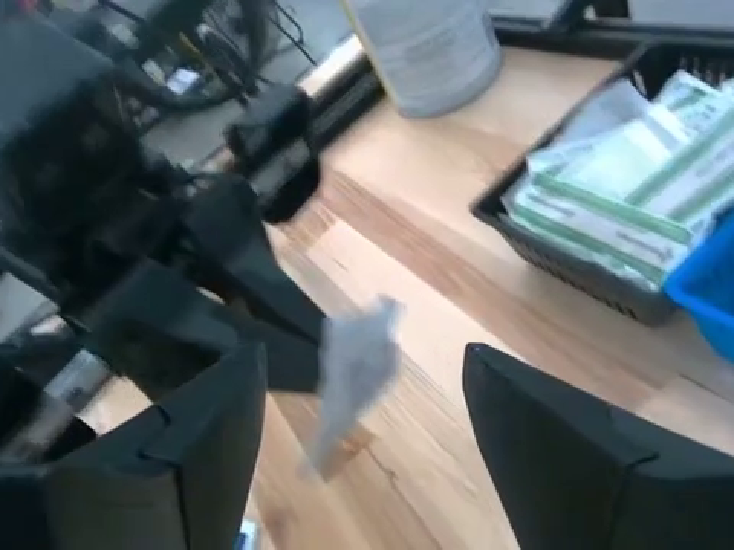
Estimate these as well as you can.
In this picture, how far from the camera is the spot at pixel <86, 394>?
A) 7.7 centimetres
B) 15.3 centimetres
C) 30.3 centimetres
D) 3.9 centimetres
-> B
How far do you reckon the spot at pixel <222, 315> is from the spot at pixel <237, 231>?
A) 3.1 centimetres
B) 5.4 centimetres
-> A
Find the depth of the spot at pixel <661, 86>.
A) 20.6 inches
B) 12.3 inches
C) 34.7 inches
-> B
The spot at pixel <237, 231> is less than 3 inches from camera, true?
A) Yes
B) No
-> B
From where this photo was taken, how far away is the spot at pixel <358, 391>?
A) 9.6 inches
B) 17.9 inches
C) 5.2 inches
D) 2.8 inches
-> C
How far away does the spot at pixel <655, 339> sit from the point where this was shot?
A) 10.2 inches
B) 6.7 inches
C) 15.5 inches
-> A
